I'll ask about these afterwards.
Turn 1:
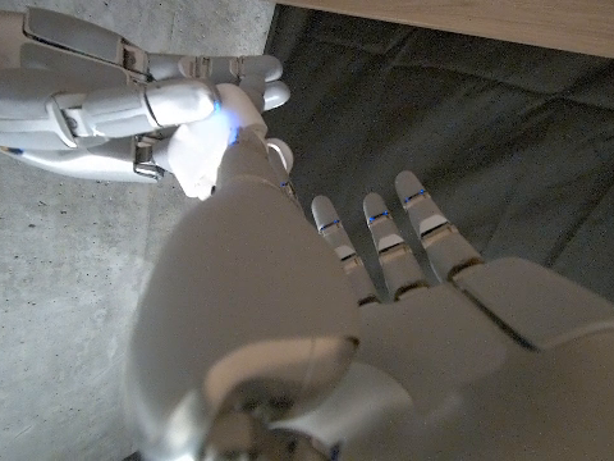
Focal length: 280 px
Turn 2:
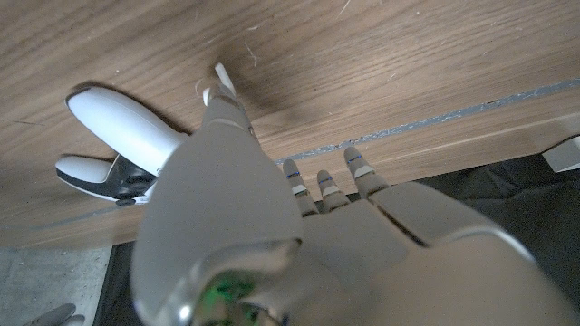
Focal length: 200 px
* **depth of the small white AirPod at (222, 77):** 16 cm
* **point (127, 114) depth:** 16 cm
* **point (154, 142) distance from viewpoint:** 17 cm
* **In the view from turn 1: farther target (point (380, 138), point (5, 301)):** Point (5, 301)
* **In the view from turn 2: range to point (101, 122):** 15 cm
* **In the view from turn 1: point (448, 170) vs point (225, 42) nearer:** Point (448, 170)
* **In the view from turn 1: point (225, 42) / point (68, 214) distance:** 54 cm
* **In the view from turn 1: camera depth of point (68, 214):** 72 cm
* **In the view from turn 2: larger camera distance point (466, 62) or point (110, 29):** Point (466, 62)
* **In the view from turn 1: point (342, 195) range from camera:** 64 cm
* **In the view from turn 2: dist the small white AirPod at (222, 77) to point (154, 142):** 8 cm
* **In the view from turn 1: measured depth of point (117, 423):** 110 cm
